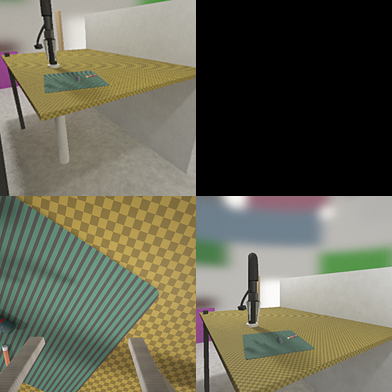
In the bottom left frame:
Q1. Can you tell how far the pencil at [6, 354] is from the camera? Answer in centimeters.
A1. That's 22.3 cm.

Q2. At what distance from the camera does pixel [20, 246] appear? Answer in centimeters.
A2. The camera is 16.3 cm from pixel [20, 246].

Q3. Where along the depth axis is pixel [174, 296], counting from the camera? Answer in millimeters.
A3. Pixel [174, 296] sits about 176 mm away.

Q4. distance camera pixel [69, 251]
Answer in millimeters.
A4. About 162 mm from the camera.

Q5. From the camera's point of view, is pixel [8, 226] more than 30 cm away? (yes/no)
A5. No

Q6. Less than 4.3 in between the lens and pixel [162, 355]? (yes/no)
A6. No

